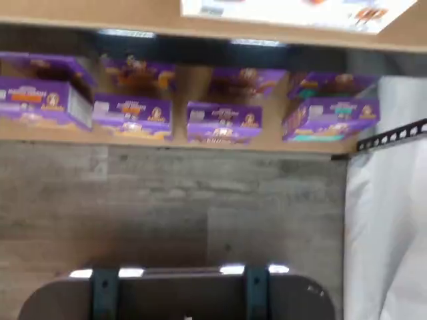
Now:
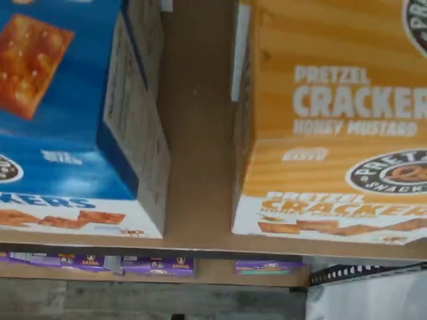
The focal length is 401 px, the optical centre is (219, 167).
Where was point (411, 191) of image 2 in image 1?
out of view
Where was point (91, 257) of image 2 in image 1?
[156, 113]
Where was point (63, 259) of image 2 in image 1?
[127, 114]
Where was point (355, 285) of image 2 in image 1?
[401, 151]
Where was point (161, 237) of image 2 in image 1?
[377, 32]
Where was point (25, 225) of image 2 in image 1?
out of view
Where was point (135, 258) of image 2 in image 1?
[203, 114]
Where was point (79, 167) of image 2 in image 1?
out of view
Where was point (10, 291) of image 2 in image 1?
[48, 156]
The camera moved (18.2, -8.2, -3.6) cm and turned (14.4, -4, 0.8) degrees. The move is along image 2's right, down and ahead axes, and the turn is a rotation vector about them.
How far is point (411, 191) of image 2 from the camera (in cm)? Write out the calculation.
Match in image 1: out of view, so can't triangulate
Estimated depth: about 19.1 cm
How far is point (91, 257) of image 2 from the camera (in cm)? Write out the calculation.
Match in image 1: (156, 113)
Lens distortion: small
Corrected for the turn = (156, 113) rotated by (-14.4, 4, -0.8) degrees = (185, 215)
Disparity in x = 185 - 91 = 94 px
Pixels from centre = 185 - 219 = -34 px
Depth = (focal length * move right - pixels from centre * move ahead) / disparity = (401 * 18.2 - (-34) * (-3.6)) / 94 = (7298.2 - 122.4) / 94 = 7175.8 / 94 = 76.3 cm
